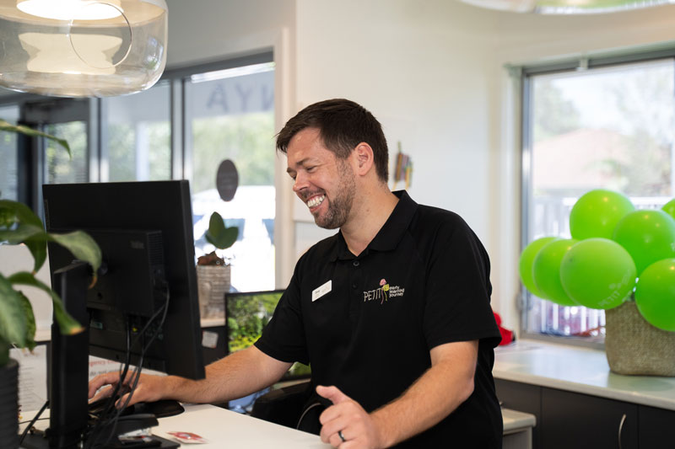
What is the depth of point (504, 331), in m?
3.90
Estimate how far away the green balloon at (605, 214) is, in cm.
320.3
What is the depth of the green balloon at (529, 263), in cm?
351.8
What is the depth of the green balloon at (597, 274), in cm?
290.4
